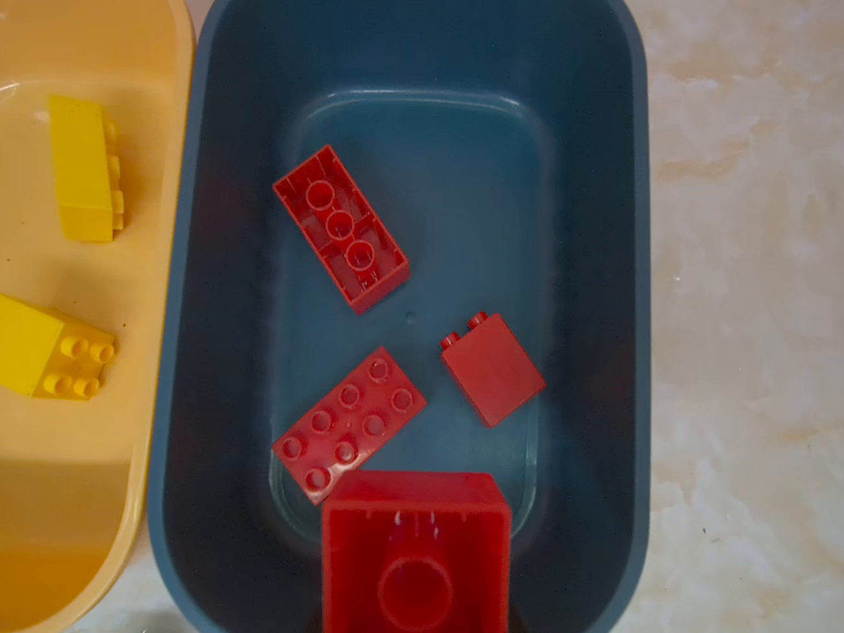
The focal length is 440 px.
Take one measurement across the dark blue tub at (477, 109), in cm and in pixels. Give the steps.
True size ≈ 16.2 cm
Edge pixels: (166, 329), (648, 333)
Size in pixels = √((648 - 166)² + (333 - 329)²) = 482 px
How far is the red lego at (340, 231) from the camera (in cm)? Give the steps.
True size ≈ 3.2 cm
Edge pixels: (314, 250), (373, 209)
Size in pixels = √((373 - 314)² + (250 - 209)²) = 72 px
Depth = focal length · true size / size in pixels = 440 · 3.2 / 72 = 19.6 cm
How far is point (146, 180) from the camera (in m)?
0.221
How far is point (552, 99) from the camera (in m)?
0.204
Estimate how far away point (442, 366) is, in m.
0.209
